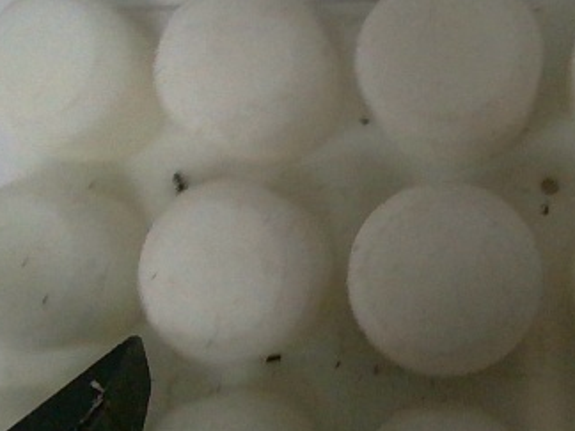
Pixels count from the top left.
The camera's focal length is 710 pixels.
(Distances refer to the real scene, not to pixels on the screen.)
distance from the spot at pixel (483, 346) to the spot at pixel (471, 376): 16mm.
3D dist the spot at pixel (107, 423) to the spot at pixel (543, 91): 75mm.
the spot at pixel (110, 105) camera distance: 109mm.
the spot at pixel (107, 423) camera distance: 91mm.
depth of the spot at pixel (256, 215): 97mm.
Distance (the spot at pixel (110, 105), the spot at pixel (439, 155)): 49mm.
